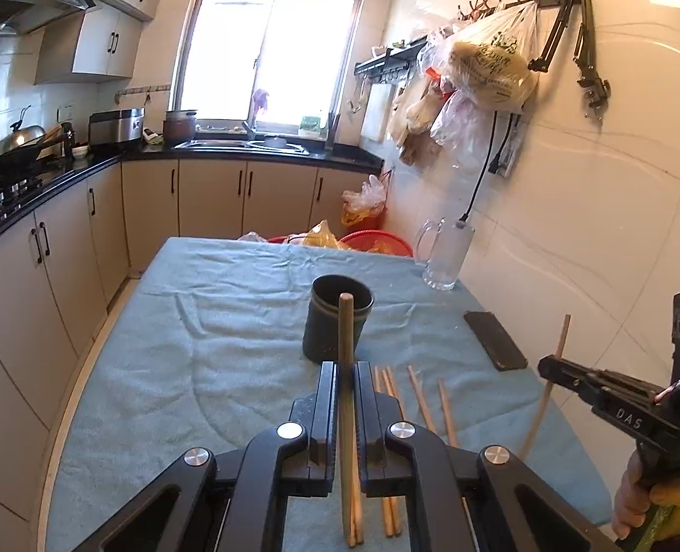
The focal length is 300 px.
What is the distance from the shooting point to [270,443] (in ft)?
0.230

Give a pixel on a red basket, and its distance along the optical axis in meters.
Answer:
[378,242], 1.156 meters

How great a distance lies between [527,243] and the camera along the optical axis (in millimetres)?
630

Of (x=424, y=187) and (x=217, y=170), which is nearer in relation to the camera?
(x=424, y=187)

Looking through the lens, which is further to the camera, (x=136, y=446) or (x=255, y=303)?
(x=255, y=303)

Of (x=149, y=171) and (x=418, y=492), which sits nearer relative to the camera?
(x=418, y=492)

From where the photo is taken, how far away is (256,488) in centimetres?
5.4

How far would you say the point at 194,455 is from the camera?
0.063 meters

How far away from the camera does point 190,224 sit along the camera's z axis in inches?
59.19

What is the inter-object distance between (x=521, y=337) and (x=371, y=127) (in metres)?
1.473

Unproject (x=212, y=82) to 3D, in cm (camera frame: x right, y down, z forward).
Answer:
(-87.4, -133.9, 163.6)

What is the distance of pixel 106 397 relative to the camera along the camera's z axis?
0.256 meters

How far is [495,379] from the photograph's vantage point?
42.9cm

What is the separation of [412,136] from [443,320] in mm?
852

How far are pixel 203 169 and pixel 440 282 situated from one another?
1289mm

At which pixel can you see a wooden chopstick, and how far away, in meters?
(347, 348), 0.114 meters

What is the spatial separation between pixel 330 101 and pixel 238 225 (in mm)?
1089

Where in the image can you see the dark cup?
(331,323)

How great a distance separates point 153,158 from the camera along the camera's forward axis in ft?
4.146

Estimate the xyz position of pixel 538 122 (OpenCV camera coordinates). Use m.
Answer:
(0.486, -0.390, 0.562)
